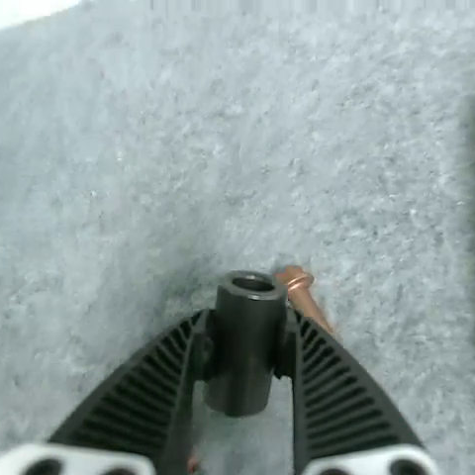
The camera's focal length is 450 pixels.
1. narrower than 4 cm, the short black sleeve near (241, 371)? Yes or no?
yes
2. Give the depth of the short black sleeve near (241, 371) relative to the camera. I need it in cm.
11.1 cm
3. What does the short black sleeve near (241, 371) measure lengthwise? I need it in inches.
1.5 in
